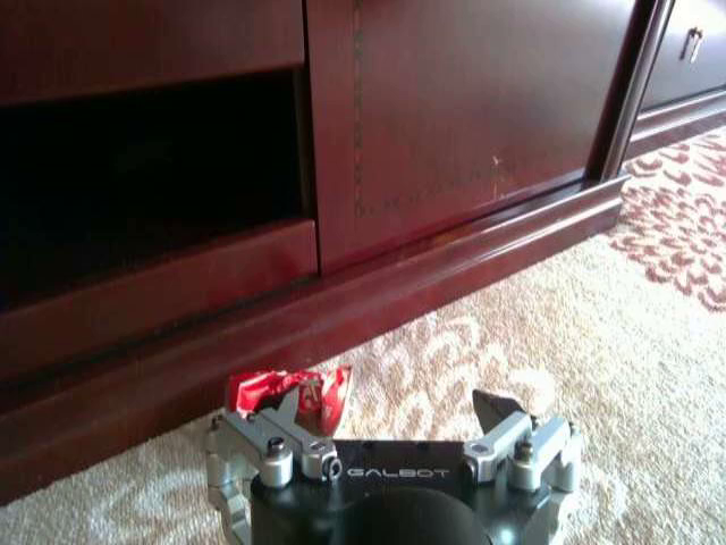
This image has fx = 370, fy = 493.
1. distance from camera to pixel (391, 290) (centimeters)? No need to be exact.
44 centimeters
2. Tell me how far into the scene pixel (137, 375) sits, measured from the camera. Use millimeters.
328 millimeters
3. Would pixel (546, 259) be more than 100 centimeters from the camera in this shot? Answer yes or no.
no
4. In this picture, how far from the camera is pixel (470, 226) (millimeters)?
478 millimeters
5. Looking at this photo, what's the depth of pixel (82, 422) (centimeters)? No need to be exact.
32 centimeters
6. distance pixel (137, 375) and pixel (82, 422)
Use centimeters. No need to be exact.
5 centimeters
